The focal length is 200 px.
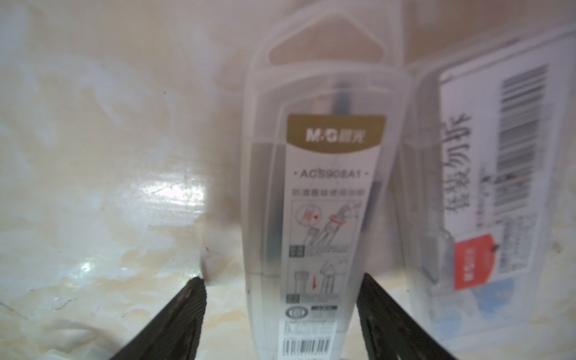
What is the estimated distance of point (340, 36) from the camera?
0.060 meters

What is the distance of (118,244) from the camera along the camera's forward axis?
89 mm

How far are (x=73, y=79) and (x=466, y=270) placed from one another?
0.490 ft

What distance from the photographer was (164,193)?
0.261ft

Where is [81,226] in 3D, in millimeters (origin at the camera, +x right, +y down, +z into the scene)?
(-84, 20, 85)

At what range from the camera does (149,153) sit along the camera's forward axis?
0.240 ft

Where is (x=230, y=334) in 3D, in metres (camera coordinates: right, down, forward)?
(-0.029, 0.085, 0.115)

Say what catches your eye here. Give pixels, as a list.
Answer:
- clear plastic compass case (324,174)

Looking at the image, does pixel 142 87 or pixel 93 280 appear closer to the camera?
pixel 142 87

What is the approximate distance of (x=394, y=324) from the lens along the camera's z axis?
0.069 meters

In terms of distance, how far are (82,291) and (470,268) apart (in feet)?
0.567

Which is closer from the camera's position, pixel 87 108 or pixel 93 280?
pixel 87 108

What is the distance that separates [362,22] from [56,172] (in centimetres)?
11.7

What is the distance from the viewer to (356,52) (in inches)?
2.43

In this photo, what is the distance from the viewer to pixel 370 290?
0.086 metres

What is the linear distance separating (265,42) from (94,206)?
88 mm

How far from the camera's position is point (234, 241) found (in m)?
0.089
